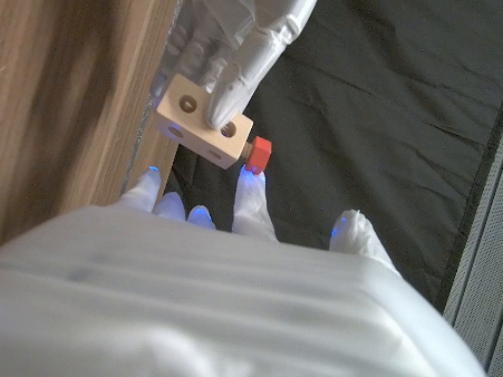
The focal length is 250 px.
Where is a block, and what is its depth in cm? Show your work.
Position in the image: (202, 122)
Edges: (162, 98), (242, 150)
Span in the image = sqrt((242 - 162)^2 + (150 - 98)^2) = 95 px
Real span ≈ 5.1 cm
Distance from the camera = focal length * real span / span in the image = 250 * 5.1 / 95 = 13.4 cm
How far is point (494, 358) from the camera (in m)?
1.118
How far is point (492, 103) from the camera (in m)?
0.681
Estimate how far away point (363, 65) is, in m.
0.658
